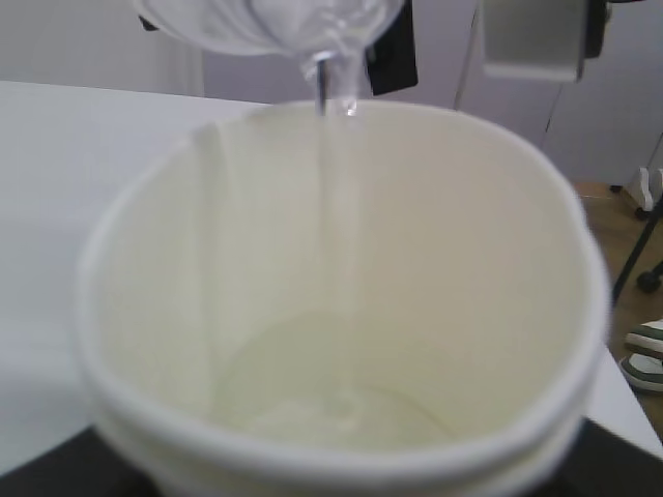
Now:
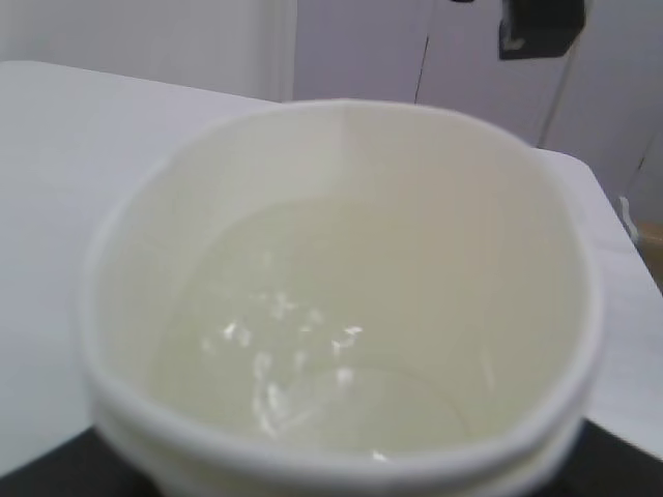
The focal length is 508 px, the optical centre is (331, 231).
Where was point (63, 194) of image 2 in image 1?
out of view
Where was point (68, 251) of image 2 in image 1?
out of view
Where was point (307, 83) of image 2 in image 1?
[218, 73]
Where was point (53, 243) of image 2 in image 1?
out of view
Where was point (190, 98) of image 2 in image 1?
[74, 97]
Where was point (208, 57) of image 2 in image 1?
[104, 53]
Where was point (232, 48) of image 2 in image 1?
[130, 42]
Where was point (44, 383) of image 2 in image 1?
out of view
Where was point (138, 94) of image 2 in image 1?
[15, 98]
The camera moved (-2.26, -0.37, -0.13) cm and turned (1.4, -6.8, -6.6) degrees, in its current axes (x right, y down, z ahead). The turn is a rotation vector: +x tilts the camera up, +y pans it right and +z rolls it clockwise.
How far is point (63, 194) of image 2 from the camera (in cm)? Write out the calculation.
Match in image 1: out of view, so can't triangulate
Depth ≈ 29.5 cm
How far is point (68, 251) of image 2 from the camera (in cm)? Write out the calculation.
Match in image 1: out of view, so can't triangulate
Depth ≈ 25.2 cm
